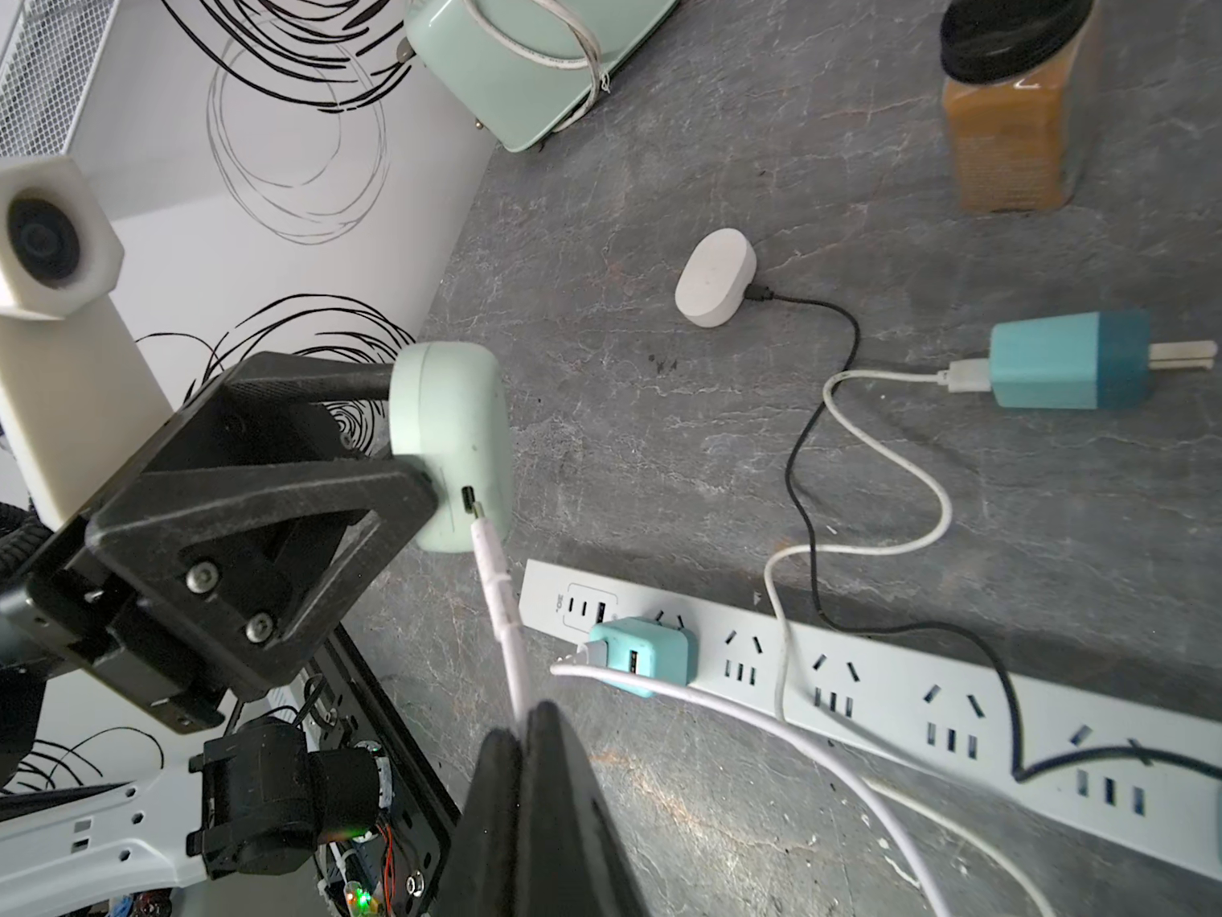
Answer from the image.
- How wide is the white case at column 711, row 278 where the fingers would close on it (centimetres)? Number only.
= 4.5
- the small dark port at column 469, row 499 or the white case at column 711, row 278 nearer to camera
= small dark port
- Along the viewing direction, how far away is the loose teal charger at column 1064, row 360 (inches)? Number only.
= 8.2
